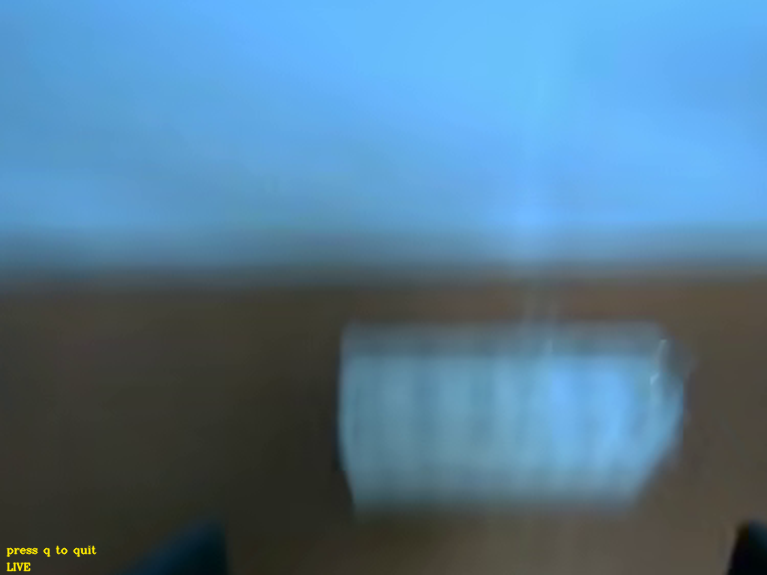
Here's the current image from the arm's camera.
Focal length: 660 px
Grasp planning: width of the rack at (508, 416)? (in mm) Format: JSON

{"value_mm": 126}

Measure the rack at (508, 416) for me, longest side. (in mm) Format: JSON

{"value_mm": 185}

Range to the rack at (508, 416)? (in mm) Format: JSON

{"value_mm": 348}

